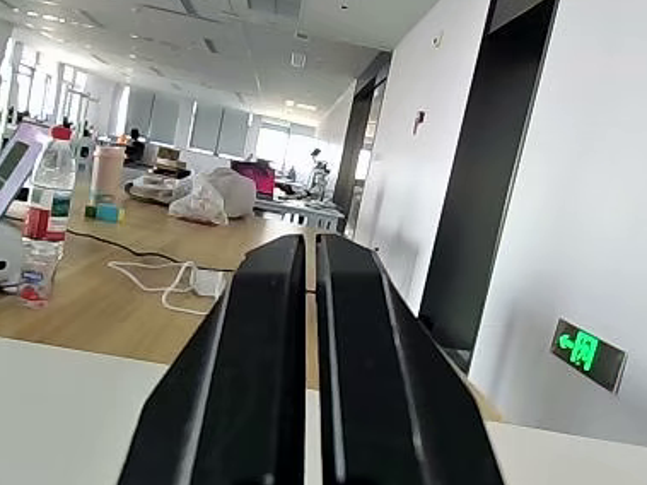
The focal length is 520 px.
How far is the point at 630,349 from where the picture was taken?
4.516 feet

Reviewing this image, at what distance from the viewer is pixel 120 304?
27.38 inches

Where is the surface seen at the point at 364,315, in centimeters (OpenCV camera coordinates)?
(0.5, 1.0, 6.9)

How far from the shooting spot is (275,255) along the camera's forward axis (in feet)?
0.271

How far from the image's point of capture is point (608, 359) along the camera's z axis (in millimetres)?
1447

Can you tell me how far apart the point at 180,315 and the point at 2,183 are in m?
0.491

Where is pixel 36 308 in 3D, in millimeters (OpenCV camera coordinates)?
(-344, 78, 628)

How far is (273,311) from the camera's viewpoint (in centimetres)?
7.1

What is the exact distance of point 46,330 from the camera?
57.2 centimetres

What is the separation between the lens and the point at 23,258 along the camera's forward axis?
67.1cm

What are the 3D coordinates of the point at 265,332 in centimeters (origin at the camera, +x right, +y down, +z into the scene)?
(-0.7, 1.1, 6.8)

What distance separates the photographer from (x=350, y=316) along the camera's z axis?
0.226 feet

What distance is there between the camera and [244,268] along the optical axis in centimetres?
7.8
